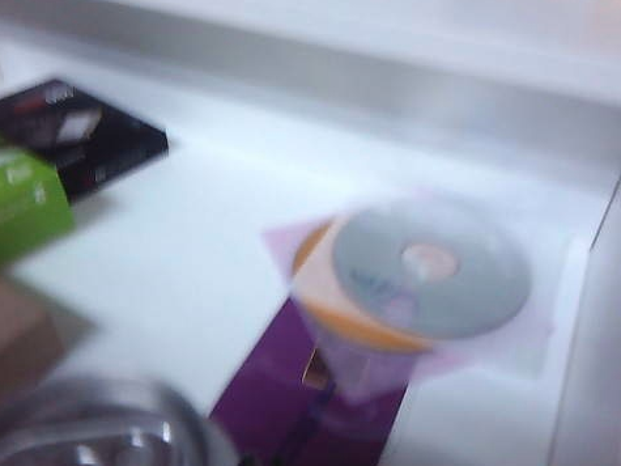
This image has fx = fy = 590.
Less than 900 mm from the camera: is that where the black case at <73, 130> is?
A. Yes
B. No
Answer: A.
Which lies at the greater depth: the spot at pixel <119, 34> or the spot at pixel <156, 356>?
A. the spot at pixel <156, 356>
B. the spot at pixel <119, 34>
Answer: B.
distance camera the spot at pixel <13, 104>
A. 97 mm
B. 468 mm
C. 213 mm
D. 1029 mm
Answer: B.
